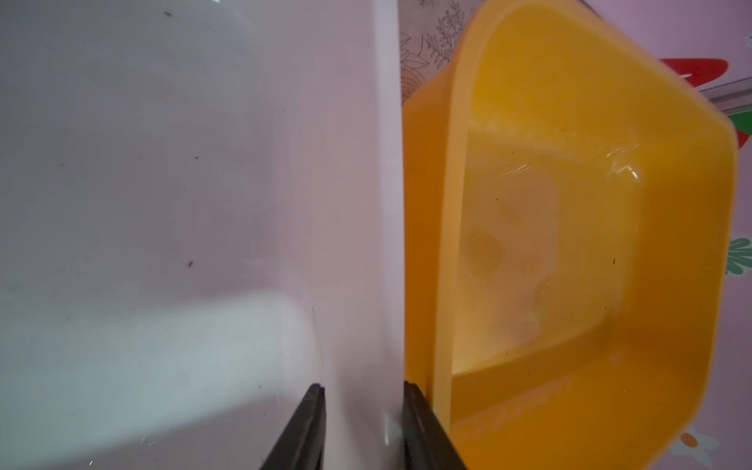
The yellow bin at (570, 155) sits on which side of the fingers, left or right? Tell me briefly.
Right!
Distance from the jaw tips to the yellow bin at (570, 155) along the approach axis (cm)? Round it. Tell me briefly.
16 centimeters more.
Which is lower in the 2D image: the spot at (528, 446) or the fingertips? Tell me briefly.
The spot at (528, 446) is lower in the 2D image.
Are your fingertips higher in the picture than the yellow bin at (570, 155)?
No.
